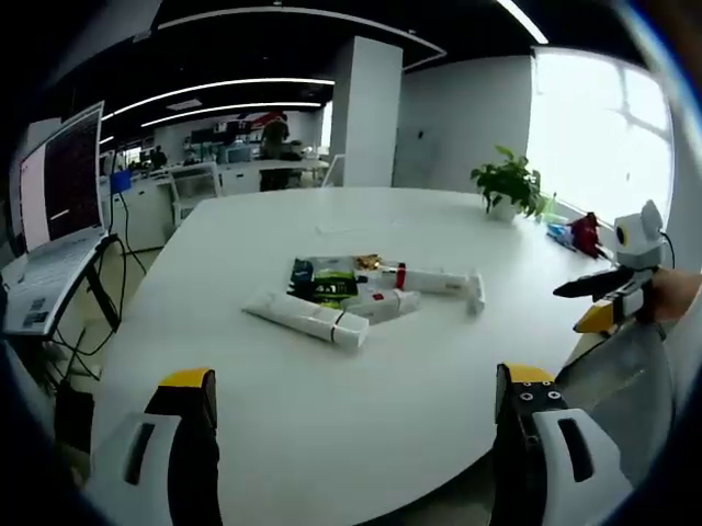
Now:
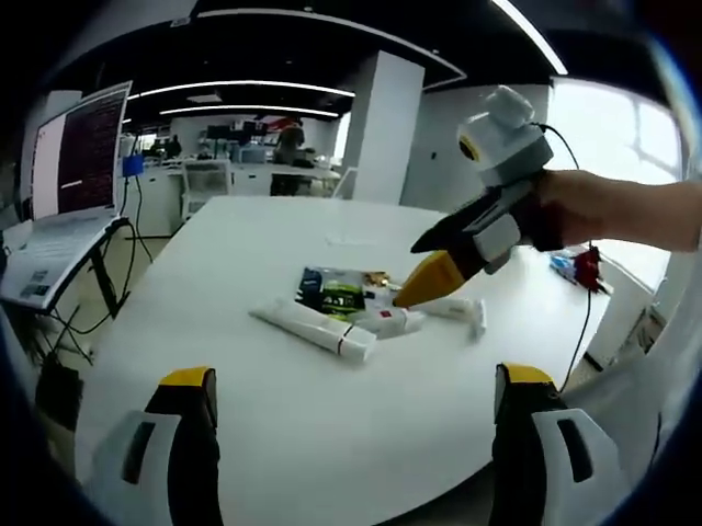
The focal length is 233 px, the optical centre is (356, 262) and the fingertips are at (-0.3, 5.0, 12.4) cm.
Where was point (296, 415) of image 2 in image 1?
[294, 409]
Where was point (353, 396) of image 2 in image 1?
[350, 384]
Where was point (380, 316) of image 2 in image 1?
[372, 299]
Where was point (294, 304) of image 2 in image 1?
[286, 296]
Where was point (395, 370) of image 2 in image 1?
[392, 354]
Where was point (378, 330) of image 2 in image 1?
[372, 314]
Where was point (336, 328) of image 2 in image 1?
[327, 316]
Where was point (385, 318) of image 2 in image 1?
[378, 301]
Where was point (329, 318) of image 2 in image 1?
[321, 307]
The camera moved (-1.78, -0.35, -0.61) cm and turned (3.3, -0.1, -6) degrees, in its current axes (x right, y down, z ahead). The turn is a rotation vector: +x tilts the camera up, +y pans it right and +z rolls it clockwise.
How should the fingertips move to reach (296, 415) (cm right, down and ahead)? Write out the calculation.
Same point in image 1: (294, 409)
Lens distortion: too large to triangulate
Depth by eye ≈ 19.3 cm
Right of the camera ≈ -6.0 cm
Down from the camera ≈ 15.6 cm
From the fingertips = (right, down, depth) - fingertips = (-6.0, 15.6, 19.3) - (-0.3, 5.0, 12.4) = (-5.7, 10.6, 6.9) cm
Between the fingers? no
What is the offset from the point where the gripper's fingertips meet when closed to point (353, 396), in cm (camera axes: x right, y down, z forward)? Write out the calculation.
Same point in image 1: (350, 384)
Lens distortion: too large to triangulate
Depth by eye ≈ 22.9 cm
Right of the camera ≈ -0.3 cm
Down from the camera ≈ 14.9 cm
From the fingertips = (right, down, depth) - fingertips = (-0.3, 14.9, 22.9) - (-0.3, 5.0, 12.4) = (0.0, 9.9, 10.5) cm
Between the fingers? no
